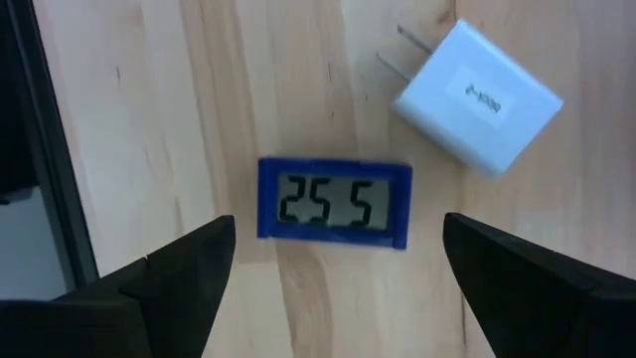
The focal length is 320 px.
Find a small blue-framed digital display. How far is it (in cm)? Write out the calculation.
Location: (335, 202)
Edges: (257, 194), (409, 207)
Size in the image = √((409 - 257)² + (207 - 194)²) = 153 px
Real size ≈ 6.3 cm
Distance = focal length × real size / size in the image = 320 × 6.3 / 153 = 13.2 cm
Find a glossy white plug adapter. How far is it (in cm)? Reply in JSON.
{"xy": [477, 98], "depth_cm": 11.1}
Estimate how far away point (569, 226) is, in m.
0.14
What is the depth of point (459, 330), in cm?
14.9
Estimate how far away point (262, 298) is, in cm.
15.9
